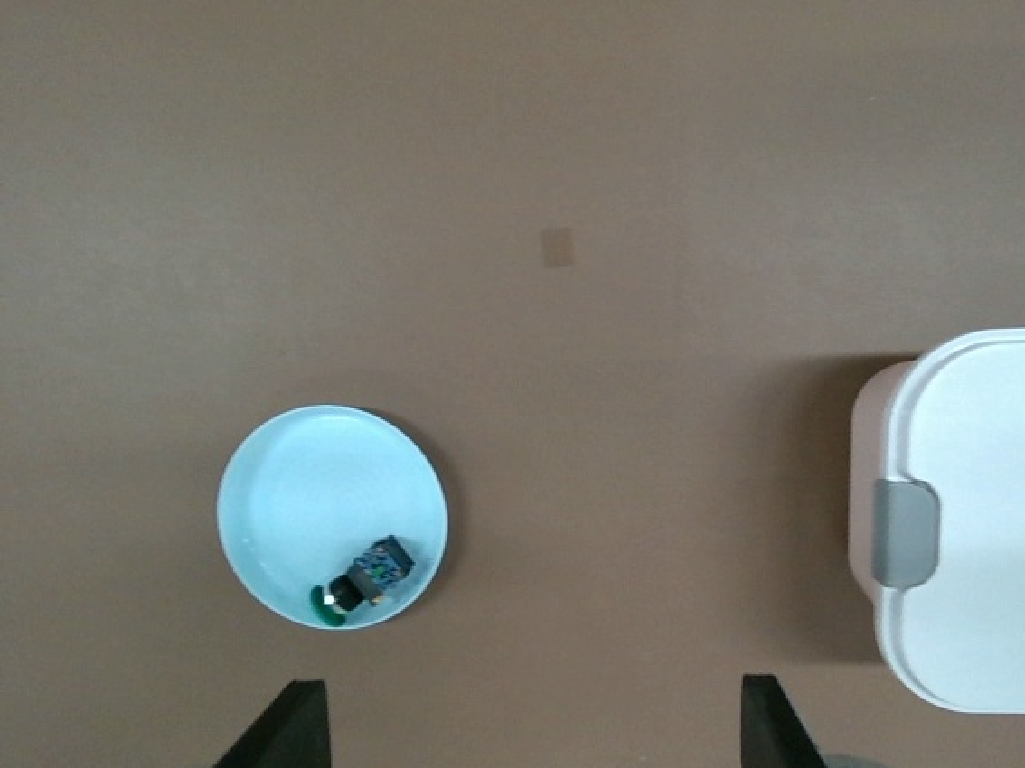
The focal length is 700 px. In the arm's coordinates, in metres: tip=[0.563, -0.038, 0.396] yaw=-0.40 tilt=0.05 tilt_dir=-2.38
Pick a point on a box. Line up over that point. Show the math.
Box: at (1020, 521)
Where the gripper would land: (582, 436)
Gap right in the image ≈ 0.263 m
Gap up in the image ≈ -0.033 m
Image right, in the arm's axes = (cos(yaw), sin(yaw)) = (cos(-0.40), sin(-0.40)) = (0.921, -0.389)
Image up, in the arm's axes = (-sin(yaw), cos(yaw)) = (0.389, 0.921)
Move = gap right × image right + gap up × image up = 0.263 × (0.921, -0.389) + (-0.033) × (0.389, 0.921) = (0.229, -0.133) m
New position = tip + move = (0.563, -0.038) + (0.229, -0.133) = (0.792, -0.171) m
Distance to move = √(0.229² + (-0.133)²) = 0.265 m
Lined up to begin with (within 0.02 m)? 0.265 ≥ 0.02, so no
